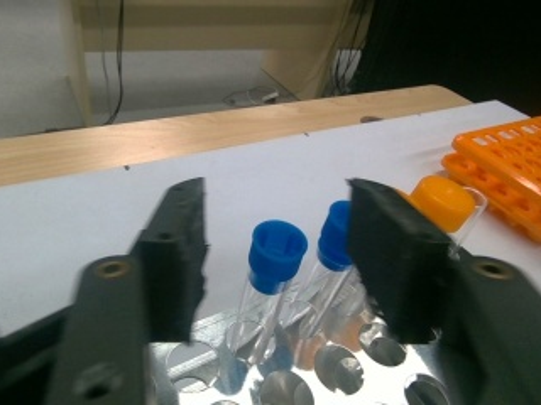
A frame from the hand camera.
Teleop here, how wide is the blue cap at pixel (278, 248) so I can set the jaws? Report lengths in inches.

0.6 in

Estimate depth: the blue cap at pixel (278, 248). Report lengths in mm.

112 mm

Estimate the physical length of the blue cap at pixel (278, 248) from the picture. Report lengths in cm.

2.2 cm

